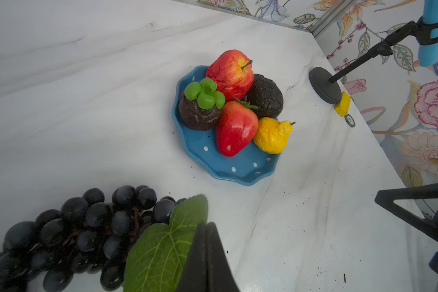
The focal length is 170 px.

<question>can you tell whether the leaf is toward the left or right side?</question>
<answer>right</answer>
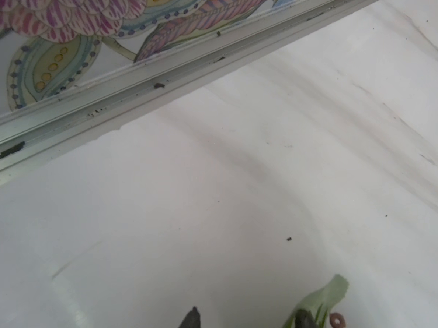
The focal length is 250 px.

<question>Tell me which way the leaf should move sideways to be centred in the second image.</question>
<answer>right</answer>
